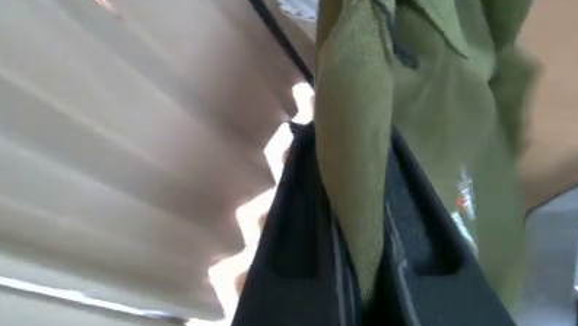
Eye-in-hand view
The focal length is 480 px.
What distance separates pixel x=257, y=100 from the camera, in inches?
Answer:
I'd estimate 46.7 in.
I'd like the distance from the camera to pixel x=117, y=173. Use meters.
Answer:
0.886 m from the camera.
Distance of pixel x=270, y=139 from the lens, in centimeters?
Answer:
126.5 cm, roughly.
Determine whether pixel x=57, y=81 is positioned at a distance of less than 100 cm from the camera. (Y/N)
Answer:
Y
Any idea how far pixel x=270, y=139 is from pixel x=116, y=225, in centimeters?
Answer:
Straight line: 49.0 cm.
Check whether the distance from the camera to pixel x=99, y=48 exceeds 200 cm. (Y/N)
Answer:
N
